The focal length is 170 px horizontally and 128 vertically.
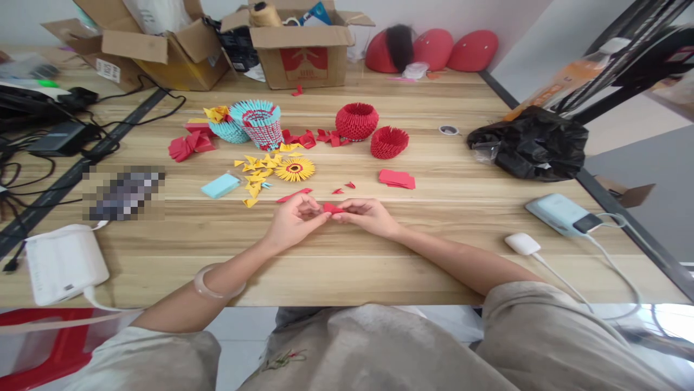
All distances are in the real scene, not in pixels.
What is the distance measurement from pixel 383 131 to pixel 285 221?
13.26 inches

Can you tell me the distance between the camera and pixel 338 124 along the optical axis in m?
0.403

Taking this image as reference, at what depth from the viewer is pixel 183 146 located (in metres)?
0.399

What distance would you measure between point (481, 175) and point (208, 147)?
0.670 meters

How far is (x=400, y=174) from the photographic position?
1.286ft

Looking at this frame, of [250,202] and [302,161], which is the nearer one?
[250,202]

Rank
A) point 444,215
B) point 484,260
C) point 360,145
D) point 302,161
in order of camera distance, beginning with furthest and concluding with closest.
point 360,145, point 302,161, point 444,215, point 484,260

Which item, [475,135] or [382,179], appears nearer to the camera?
[382,179]

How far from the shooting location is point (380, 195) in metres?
0.366

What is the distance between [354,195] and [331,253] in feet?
0.526

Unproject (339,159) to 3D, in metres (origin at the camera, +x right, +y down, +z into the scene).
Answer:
(-0.002, -0.130, 0.415)

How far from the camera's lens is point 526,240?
302mm

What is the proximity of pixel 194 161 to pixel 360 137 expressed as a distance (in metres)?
0.409

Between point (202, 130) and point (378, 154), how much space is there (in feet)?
1.448

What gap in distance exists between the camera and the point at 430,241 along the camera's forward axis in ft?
0.863

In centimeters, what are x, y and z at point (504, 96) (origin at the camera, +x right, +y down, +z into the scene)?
(58.6, -48.3, 59.9)

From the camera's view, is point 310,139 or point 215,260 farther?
point 310,139

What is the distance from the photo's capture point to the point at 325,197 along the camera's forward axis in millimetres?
359

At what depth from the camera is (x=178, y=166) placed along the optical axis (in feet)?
1.291

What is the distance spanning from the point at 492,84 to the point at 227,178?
100.3 cm

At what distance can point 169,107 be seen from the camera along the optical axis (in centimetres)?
48.3

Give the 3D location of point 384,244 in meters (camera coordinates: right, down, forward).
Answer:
(0.081, 0.110, 0.310)

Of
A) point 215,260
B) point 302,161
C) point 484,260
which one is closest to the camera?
point 484,260
